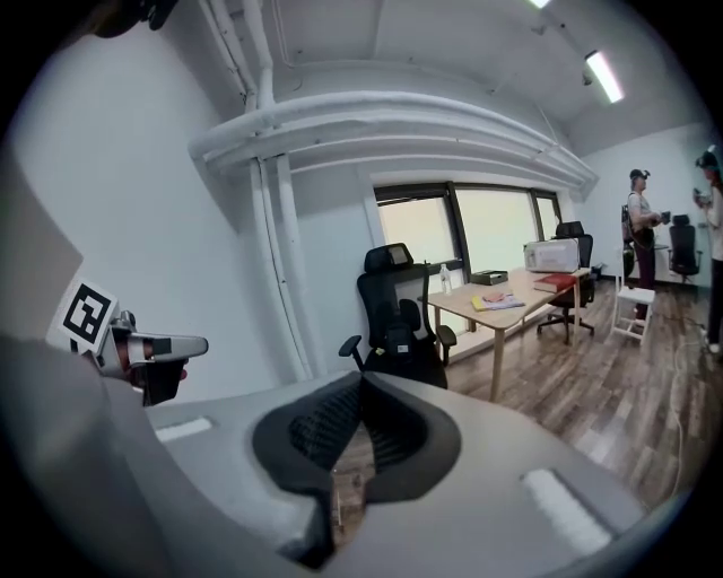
How far apart are the chair located at column 393, row 307 and the surface at column 350, row 296 in real space, point to point? (in inches) Leave out the unit. 13.6
What is the depth value of the surface at column 223, row 361? (in inches) Leave out the unit. 30.4
How much distance separates the camera from the chair located at column 393, row 307? (in inches) Leave out the unit. 47.7
Which is closer to where the photo was taken from, the surface at column 460, row 366 or the surface at column 473, row 255? surface at column 460, row 366
